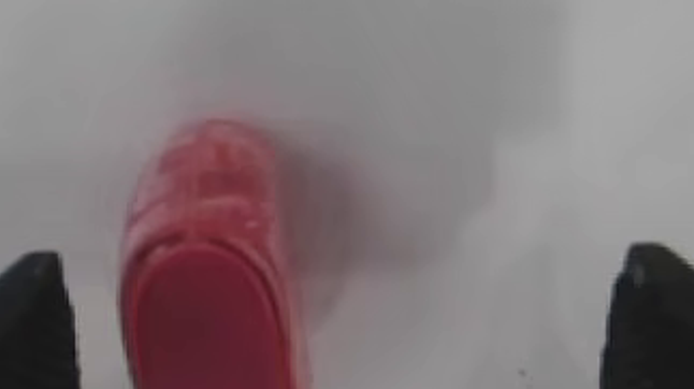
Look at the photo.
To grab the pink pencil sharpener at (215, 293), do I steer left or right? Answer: Left.
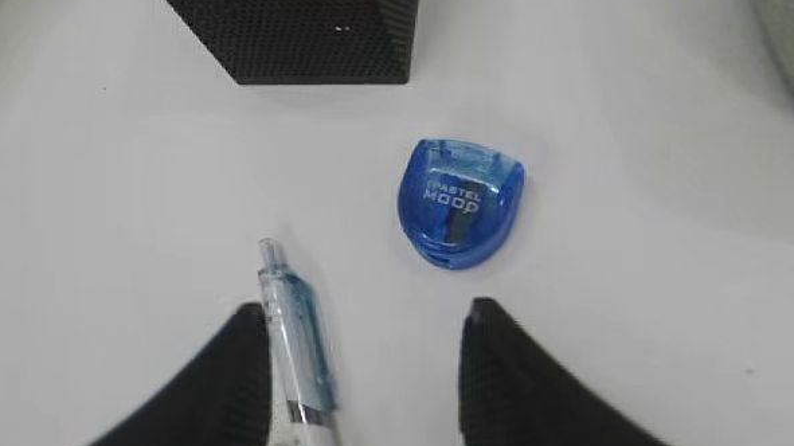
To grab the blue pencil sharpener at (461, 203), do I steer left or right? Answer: Right.
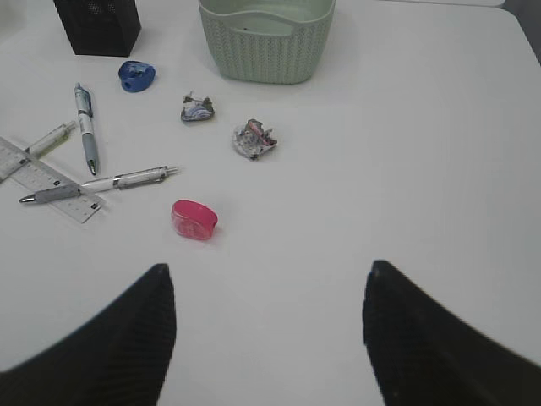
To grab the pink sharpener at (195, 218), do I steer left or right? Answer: Left.
